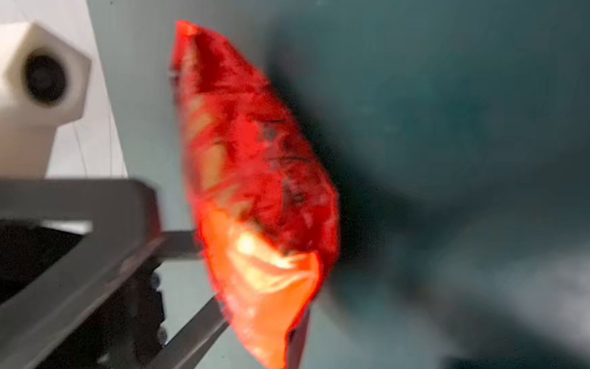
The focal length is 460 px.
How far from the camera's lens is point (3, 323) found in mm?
115

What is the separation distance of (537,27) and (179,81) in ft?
0.31

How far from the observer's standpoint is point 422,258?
0.09m

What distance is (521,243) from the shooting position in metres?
0.07

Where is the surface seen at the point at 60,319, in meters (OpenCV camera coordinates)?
(-0.055, 0.029, 0.116)

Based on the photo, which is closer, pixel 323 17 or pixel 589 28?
pixel 589 28

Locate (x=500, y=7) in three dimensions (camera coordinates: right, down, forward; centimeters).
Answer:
(3.0, -2.4, 6.3)

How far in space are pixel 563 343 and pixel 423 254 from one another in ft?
0.10

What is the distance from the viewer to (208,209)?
0.356 feet

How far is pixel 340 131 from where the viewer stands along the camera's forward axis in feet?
0.36

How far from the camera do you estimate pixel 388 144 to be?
95 millimetres

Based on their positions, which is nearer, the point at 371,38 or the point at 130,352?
the point at 371,38

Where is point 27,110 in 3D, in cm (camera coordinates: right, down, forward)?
(-9.0, -2.4, 16.0)

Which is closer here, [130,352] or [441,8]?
[441,8]

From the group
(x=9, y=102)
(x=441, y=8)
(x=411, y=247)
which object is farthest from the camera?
(x=9, y=102)

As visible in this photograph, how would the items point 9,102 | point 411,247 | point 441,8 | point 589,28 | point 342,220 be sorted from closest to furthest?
1. point 589,28
2. point 441,8
3. point 411,247
4. point 342,220
5. point 9,102

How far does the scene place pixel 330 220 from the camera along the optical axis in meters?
0.10

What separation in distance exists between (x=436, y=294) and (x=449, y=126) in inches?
1.31

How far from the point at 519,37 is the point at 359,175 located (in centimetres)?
5.2

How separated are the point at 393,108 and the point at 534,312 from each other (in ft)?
0.14

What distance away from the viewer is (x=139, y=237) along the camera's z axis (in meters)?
0.11

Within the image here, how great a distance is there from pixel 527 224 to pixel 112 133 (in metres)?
0.60

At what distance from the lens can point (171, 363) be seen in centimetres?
17.2
